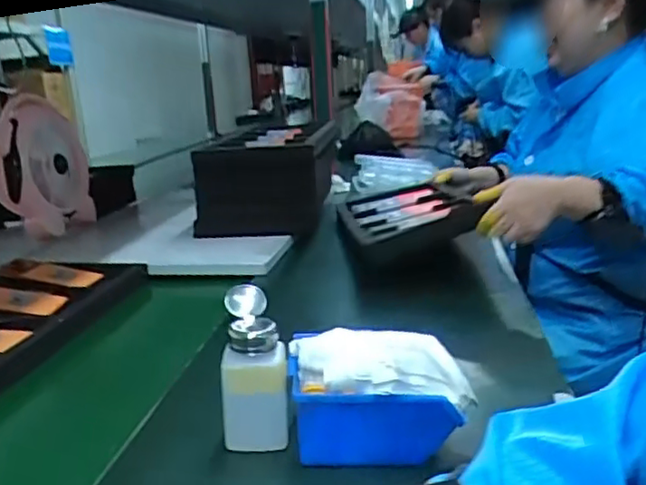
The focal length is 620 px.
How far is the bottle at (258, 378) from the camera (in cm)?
52.3
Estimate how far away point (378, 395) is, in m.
0.47
